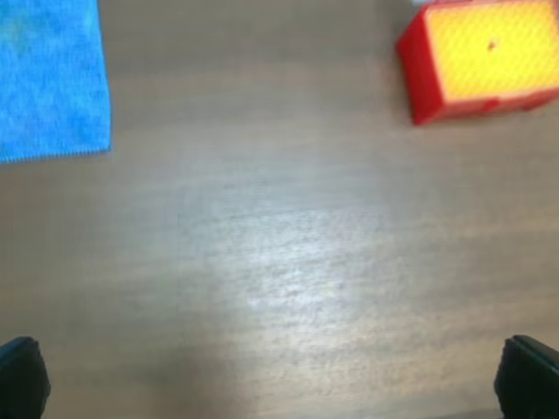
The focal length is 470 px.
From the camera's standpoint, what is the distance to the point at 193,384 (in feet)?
1.20

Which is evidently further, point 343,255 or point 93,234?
point 343,255

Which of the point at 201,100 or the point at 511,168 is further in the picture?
the point at 511,168

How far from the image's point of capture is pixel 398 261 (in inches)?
15.78

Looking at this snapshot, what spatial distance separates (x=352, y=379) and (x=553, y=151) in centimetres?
27.4

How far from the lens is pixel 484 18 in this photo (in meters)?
0.38

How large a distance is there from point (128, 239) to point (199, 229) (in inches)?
2.24

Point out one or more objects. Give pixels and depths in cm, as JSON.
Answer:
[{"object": "cloth", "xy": [9, 63], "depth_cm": 37.5}]

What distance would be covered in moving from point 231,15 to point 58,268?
0.851 ft

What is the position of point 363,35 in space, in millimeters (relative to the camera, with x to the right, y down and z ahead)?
(76, -158, 425)

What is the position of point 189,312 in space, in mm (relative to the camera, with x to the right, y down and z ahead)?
(-71, 81, 371)

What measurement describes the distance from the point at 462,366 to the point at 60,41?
430mm

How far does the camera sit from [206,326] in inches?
14.63

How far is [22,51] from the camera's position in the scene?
0.38 metres

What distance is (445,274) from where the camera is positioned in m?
0.41

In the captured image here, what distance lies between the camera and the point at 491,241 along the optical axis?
415mm

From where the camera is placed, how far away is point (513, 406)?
9.0cm

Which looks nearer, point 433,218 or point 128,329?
point 128,329
